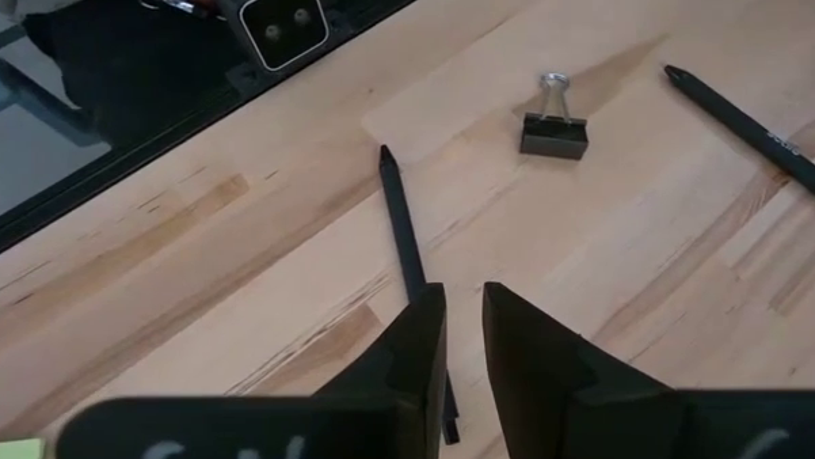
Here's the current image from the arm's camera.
(1) Distance and direction, both horizontal and vertical, from the gripper's aim to the black pen located at <779, 150>, in centimeters? No need to be exact. Reply in plain English.
Solution: To line the gripper up with the black pen located at <779, 150>, it should move 17 centimetres right and 1 centimetre up.
(2) Which direction, left or right, aligns the end effector with the black binder clip? Reply in plain English.
Solution: With respect to the fingers, the black binder clip is located on the right.
(3) From the fingertips, how far forward (along the gripper axis) is the black binder clip, in centimeters? No need to be exact. Reply in plain English.
Solution: The black binder clip lies ahead of the gripper tips, along the gripper axis, by 13 centimetres.
